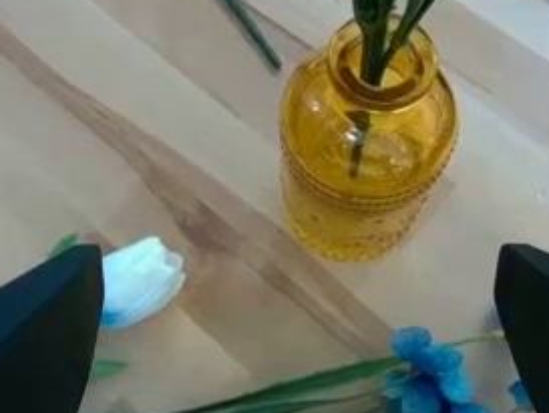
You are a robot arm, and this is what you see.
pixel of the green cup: not in the image
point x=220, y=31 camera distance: 360 mm
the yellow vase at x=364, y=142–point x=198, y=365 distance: 136 mm
